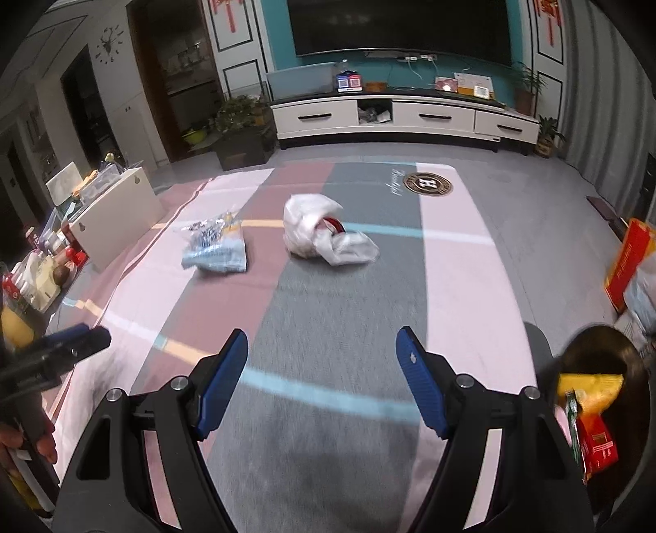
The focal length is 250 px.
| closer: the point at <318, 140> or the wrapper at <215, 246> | the wrapper at <215, 246> |
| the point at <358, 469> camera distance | 13.2 centimeters |
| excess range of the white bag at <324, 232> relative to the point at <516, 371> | 8.7 centimeters |
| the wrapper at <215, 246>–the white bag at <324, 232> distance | 12.5 centimeters |
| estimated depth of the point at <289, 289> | 25.5 centimeters |
